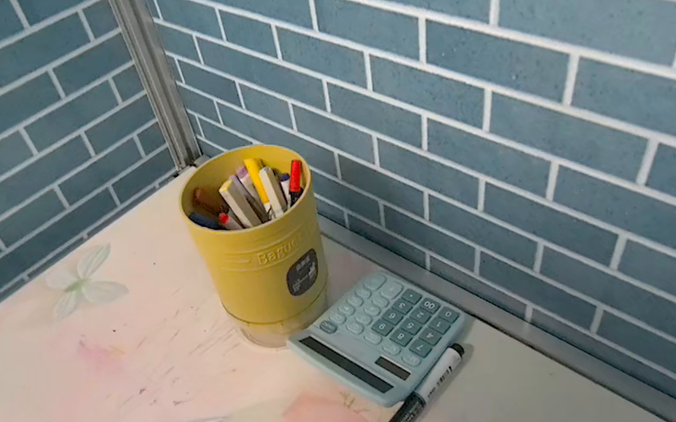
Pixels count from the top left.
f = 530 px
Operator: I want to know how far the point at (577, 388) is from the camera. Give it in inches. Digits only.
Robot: 18.2
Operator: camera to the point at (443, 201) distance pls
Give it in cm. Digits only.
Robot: 53.5
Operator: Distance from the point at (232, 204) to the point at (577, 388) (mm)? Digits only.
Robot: 347
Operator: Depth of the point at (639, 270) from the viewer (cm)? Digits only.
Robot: 42.3
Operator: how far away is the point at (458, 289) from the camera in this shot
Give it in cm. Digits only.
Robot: 57.9
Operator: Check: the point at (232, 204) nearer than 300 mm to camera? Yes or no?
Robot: No
